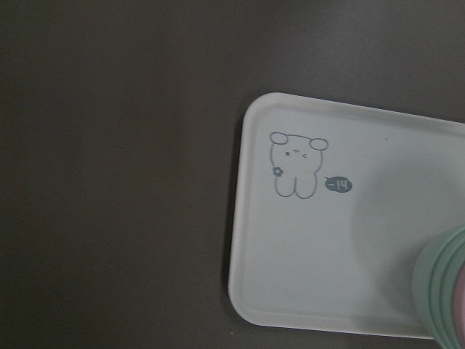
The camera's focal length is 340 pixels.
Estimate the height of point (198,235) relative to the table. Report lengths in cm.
0.0

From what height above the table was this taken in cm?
32.8

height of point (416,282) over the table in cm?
3.6

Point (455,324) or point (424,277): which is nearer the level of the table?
point (424,277)

